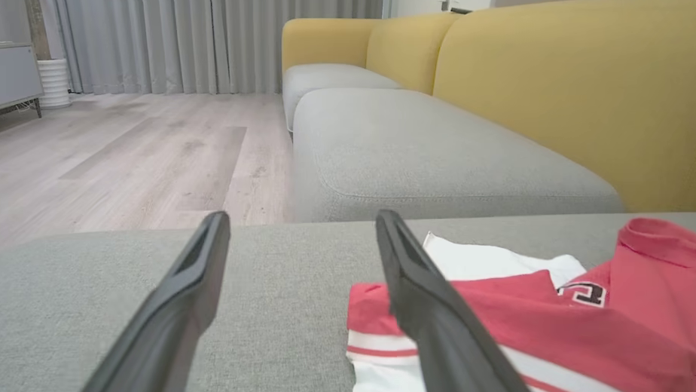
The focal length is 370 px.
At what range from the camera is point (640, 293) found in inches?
10.57

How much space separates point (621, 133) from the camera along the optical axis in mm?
776

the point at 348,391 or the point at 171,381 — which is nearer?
the point at 171,381

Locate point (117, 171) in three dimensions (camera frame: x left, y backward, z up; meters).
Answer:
(1.001, -1.484, 0.107)

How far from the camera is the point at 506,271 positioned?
33.5cm

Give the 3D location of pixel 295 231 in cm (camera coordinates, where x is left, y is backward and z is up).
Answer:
(6.0, -41.2, -3.9)

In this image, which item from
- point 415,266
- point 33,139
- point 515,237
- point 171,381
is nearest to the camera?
point 171,381

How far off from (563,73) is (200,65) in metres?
3.188

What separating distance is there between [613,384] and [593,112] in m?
0.831

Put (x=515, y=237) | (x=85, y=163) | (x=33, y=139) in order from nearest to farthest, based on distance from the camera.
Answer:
(x=515, y=237) → (x=85, y=163) → (x=33, y=139)

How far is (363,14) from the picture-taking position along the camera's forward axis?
3.439 meters

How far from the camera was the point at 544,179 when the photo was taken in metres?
0.682

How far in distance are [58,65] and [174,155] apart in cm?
168.9

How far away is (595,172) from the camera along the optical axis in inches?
32.84

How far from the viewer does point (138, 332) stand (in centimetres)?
6.2

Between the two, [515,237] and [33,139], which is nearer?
[515,237]

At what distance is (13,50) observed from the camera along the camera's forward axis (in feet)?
6.372

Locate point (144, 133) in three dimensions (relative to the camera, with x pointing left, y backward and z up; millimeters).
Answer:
(1203, -2033, 374)

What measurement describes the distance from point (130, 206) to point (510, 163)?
117.3 cm

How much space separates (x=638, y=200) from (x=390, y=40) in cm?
174.4

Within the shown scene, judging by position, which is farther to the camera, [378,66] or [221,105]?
[221,105]

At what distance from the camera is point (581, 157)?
2.845 feet
